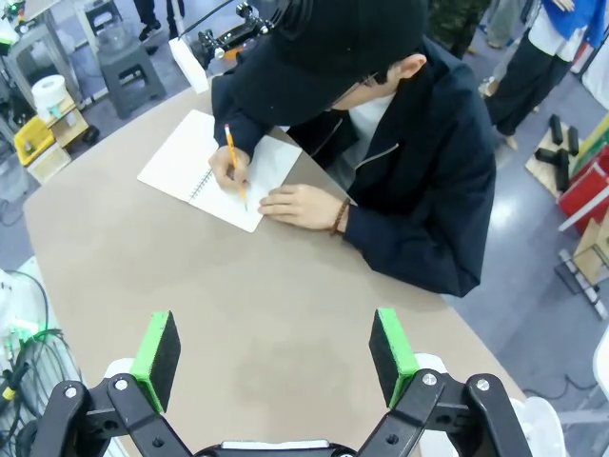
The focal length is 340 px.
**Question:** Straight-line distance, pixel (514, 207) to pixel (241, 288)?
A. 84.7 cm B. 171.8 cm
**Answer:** B

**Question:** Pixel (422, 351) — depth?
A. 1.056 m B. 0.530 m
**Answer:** B

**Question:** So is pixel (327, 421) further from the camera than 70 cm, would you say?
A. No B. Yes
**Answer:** A

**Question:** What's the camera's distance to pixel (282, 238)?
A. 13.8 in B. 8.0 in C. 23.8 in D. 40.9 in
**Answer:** C

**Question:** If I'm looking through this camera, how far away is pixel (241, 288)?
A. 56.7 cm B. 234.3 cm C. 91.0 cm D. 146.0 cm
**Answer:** A

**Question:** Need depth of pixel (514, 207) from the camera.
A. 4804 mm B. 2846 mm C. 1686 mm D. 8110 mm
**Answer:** C

